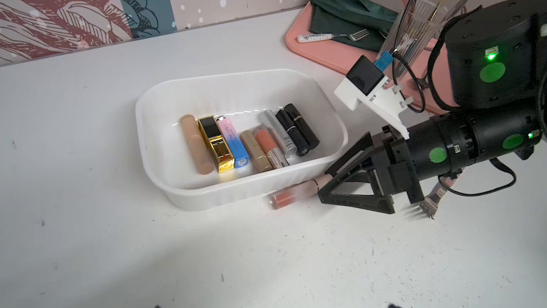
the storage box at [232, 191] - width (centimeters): 16.4
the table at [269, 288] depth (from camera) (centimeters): 26.3
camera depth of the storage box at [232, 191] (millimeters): 272
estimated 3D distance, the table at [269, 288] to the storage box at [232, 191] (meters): 0.108
